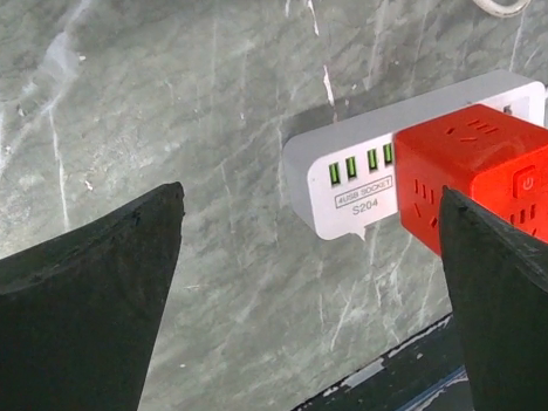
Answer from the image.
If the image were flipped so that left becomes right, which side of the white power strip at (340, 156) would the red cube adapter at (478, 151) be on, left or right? Left.
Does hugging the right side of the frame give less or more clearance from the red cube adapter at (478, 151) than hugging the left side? Less.
